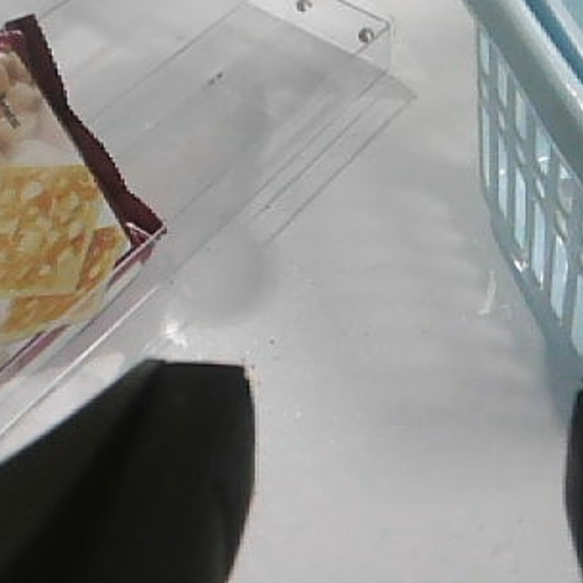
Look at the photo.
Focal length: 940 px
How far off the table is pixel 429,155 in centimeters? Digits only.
0.0

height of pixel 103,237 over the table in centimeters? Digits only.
4.3

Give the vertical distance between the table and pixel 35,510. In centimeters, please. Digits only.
28.6

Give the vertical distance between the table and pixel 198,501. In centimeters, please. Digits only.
27.7

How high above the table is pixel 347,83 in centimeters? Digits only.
0.0

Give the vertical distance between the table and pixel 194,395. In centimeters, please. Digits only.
26.7

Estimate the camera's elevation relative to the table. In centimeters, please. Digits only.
36.4

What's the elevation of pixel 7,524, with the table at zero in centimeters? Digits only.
28.8

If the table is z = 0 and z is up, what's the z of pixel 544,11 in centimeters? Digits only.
18.6

